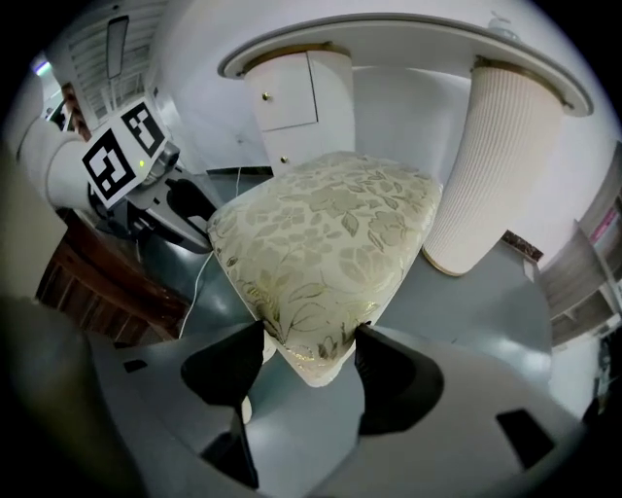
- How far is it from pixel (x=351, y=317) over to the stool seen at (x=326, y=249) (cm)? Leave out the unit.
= 4.9
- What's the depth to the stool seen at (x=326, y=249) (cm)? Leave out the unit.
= 10.4
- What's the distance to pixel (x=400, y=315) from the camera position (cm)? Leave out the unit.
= 42.0
